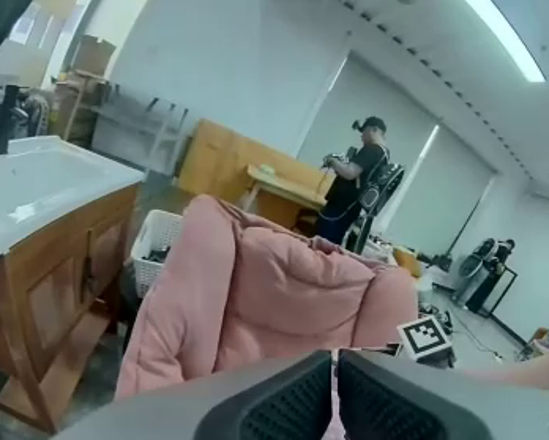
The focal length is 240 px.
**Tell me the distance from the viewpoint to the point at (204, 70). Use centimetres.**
253.2 centimetres.

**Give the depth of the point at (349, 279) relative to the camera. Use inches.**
23.2 inches.

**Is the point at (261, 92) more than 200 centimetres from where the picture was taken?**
Yep.

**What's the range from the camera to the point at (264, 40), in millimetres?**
2466 millimetres.

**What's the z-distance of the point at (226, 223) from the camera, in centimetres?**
54.9 centimetres.

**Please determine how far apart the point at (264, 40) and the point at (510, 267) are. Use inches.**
211.7 inches.

